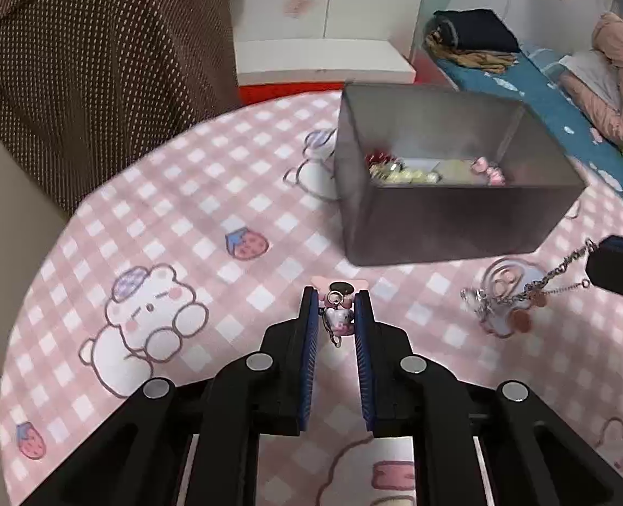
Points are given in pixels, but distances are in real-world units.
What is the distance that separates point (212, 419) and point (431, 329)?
139 mm

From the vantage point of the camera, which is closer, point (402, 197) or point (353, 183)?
point (402, 197)

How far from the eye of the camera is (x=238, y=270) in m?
0.190

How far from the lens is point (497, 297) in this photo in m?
0.183

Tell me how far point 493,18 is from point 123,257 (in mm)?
1375

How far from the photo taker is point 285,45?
3.454ft

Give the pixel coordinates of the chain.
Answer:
(520,295)

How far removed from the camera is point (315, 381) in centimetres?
15.7

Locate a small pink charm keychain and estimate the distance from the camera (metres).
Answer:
[337,318], 0.132 metres

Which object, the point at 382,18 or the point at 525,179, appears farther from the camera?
the point at 382,18

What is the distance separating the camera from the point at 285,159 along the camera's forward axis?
0.795 ft

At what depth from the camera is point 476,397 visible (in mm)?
73

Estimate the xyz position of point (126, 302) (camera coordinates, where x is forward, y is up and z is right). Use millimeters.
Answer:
(172, -31, -108)

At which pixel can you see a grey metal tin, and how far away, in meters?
(449, 213), 0.155 meters

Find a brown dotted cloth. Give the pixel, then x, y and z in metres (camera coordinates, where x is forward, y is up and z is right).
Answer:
[106, 44], at (0.385, 0.319, -0.342)

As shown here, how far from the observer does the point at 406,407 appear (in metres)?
0.071

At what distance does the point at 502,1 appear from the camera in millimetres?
950

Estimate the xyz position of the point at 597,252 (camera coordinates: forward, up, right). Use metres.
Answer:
(0.098, -0.004, 0.115)

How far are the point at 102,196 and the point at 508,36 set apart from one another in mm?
1334

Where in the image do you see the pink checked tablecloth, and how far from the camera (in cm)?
(248, 202), 21.8 cm

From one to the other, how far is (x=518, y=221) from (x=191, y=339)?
7.60 inches

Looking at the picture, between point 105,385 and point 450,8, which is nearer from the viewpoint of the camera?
point 105,385
